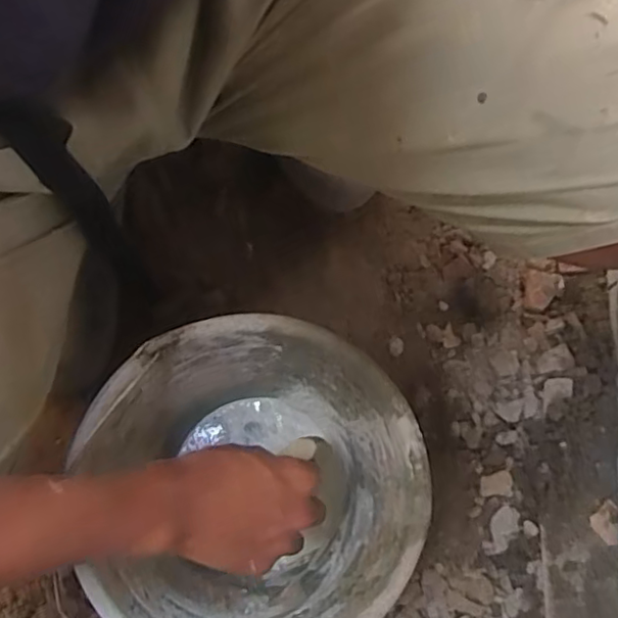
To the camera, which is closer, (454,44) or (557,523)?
(454,44)

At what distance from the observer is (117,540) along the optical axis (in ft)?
1.140

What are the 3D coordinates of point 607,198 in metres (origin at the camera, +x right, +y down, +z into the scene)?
(0.159, -0.058, 0.361)

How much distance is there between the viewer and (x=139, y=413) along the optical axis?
502mm

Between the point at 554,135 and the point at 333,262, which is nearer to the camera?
the point at 554,135

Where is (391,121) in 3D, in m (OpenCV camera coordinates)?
(0.049, -0.112, 0.405)

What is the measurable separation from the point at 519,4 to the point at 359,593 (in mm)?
389

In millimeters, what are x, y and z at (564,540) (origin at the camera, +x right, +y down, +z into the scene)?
(224, 206, 564)

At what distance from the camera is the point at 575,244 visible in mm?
391

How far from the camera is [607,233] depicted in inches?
14.76

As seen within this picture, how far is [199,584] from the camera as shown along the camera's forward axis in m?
0.526

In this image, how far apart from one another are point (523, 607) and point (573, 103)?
16.72 inches

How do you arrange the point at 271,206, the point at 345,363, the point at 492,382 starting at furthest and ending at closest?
the point at 271,206 → the point at 492,382 → the point at 345,363

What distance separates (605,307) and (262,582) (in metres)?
0.415

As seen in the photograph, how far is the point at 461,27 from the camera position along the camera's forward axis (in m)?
0.374

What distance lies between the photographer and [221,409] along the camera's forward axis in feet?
1.990

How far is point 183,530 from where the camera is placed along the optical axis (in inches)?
15.11

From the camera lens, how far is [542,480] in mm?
580

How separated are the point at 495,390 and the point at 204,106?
374 mm

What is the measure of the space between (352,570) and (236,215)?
1.235ft

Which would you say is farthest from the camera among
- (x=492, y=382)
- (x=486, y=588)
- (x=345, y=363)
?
(x=492, y=382)

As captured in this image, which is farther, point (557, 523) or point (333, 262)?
point (333, 262)

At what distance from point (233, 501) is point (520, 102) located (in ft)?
0.948
